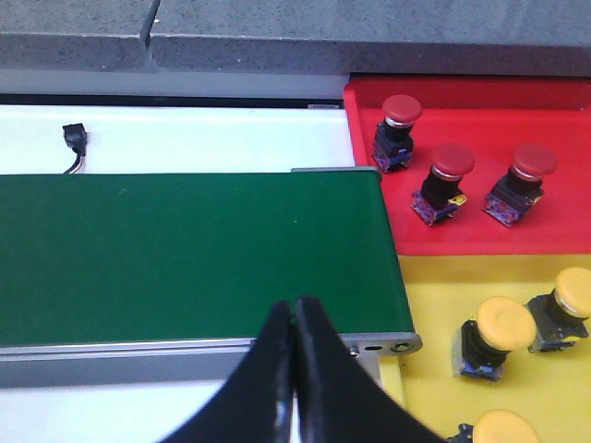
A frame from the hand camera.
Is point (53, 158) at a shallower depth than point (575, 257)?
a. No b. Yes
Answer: a. No
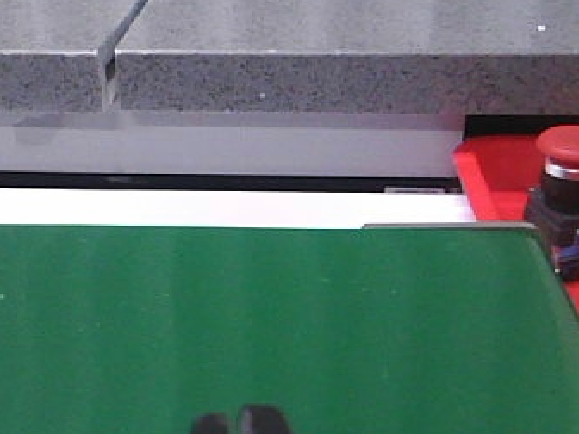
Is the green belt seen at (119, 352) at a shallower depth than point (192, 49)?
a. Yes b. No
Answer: a. Yes
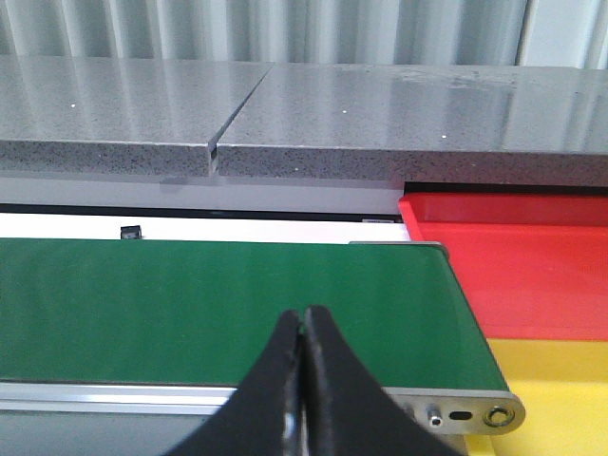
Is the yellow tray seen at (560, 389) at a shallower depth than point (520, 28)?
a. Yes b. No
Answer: a. Yes
